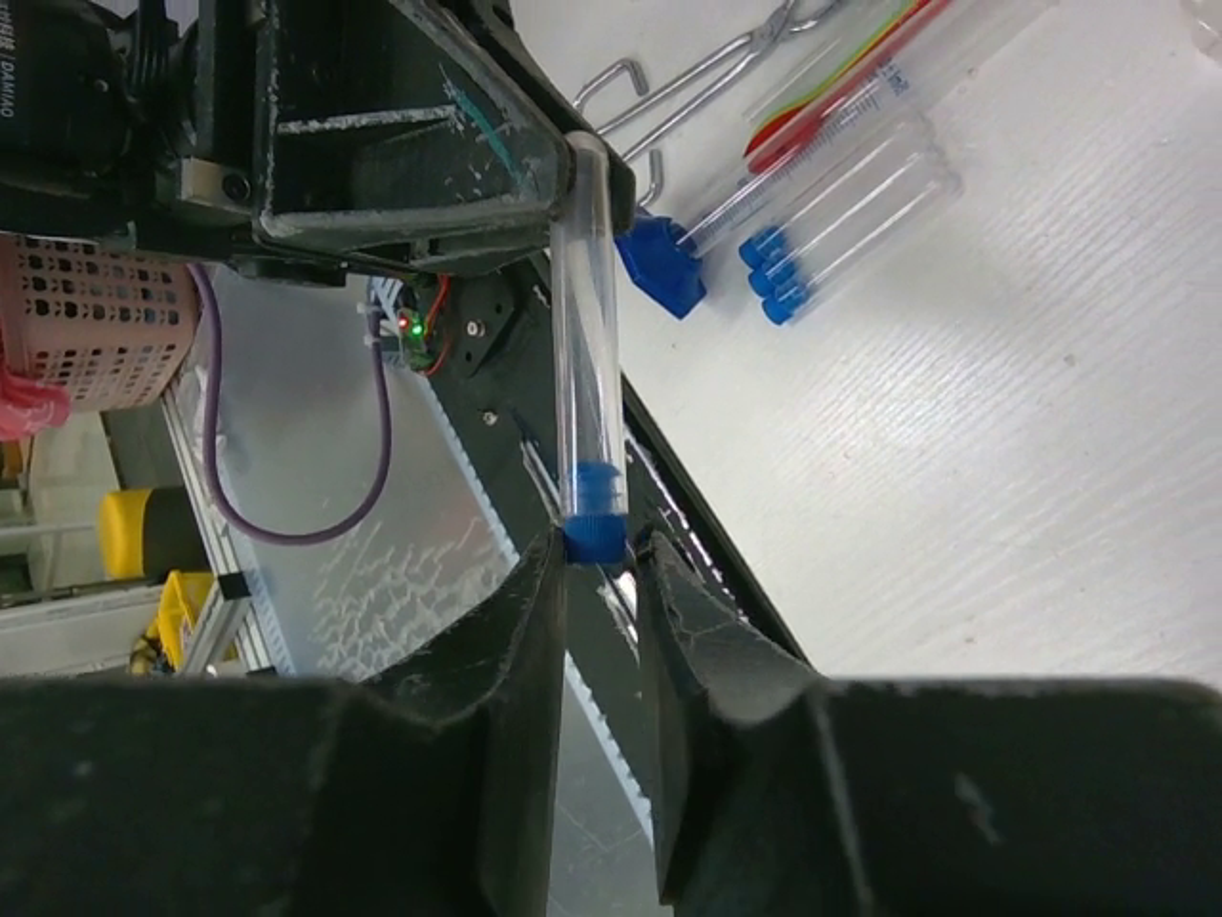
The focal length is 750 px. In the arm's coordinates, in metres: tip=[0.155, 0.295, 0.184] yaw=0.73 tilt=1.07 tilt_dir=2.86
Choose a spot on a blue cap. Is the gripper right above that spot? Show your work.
Blue cap: at (594, 526)
Where the gripper would land: (933, 489)
Error right in the picture ≈ 0.009 m (as if seen from straight overhead; perspective puts the point's pixel left of the landing spot)
Error up in the picture ≈ 0.005 m (as if seen from straight overhead; perspective puts the point's pixel below the landing spot)
Picture right, in the arm's axes = (cos(yaw), sin(yaw)) = (cos(0.73), sin(0.73)) = (0.745, 0.667)
Picture up, in the arm's axes = (-sin(yaw), cos(yaw)) = (-0.667, 0.745)
Move = error right × picture right + error up × picture up = 0.009 × (0.745, 0.667) + 0.005 × (-0.667, 0.745) = (0.003, 0.010) m
Goal = tip + move = (0.155, 0.295) + (0.003, 0.010) = (0.158, 0.305) m
Distance to move = √(0.003² + 0.010²) = 0.010 m
Lined up (within 0.02 m)? 0.010 < 0.02, so yes
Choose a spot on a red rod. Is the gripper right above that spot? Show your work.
Red rod: at (841, 86)
Where the gripper would land: (933, 489)
Error right in the picture ≈ -0.033 m
Error up in the picture ≈ 0.155 m
Picture right, in the arm's axes = (cos(yaw), sin(yaw)) = (cos(0.73), sin(0.73)) = (0.745, 0.667)
Picture up, in the arm's axes = (-sin(yaw), cos(yaw)) = (-0.667, 0.745)
Move = error right × picture right + error up × picture up = -0.033 × (0.745, 0.667) + 0.155 × (-0.667, 0.745) = (-0.128, 0.093) m
Goal = tip + move = (0.155, 0.295) + (-0.128, 0.093) = (0.027, 0.388) m
Distance to move = √((-0.128)² + 0.093²) = 0.158 m
Lined up (within 0.02 m)? 0.158 ≥ 0.02, so no
